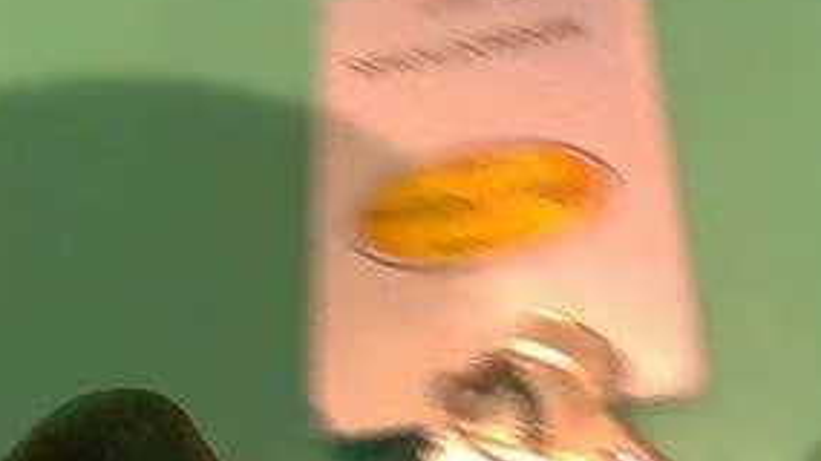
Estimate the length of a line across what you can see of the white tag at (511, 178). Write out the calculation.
Actual size ≈ 4.9 cm
Edge pixels: (311, 204), (668, 159)
Size in pixels = √((668 − 311)² + (204 − 159)²) = 360 px
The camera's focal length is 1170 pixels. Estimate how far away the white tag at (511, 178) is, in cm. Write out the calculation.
Depth = focal length × actual size / size in pixels = 1170 × 4.9 / 360 = 15.9 cm
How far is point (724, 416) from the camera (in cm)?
13.4
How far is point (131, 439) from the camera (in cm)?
8.9
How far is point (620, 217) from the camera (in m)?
0.15
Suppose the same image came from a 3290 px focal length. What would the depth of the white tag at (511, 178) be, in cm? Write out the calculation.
Depth = focal length × actual size / size in pixels = 3290 × 4.9 / 360 = 44.8 cm
